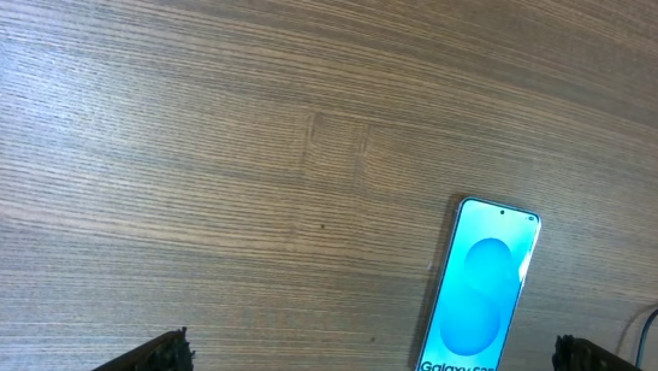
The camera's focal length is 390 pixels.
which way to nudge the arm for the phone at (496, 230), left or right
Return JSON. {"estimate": "right"}
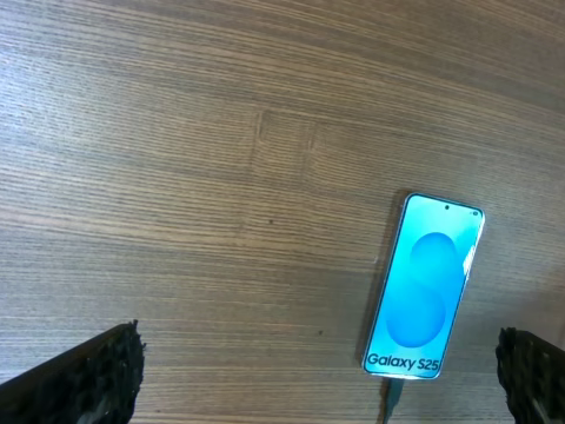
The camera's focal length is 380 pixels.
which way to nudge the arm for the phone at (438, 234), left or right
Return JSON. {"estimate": "right"}
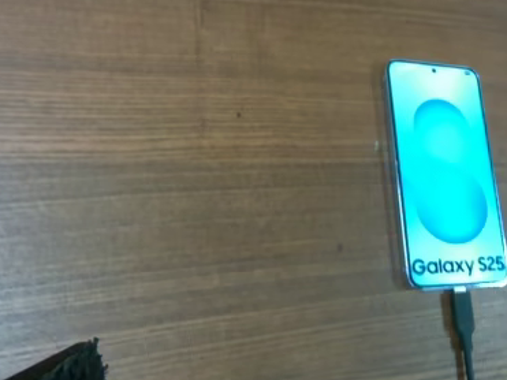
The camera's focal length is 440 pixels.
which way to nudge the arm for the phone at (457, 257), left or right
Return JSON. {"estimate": "right"}
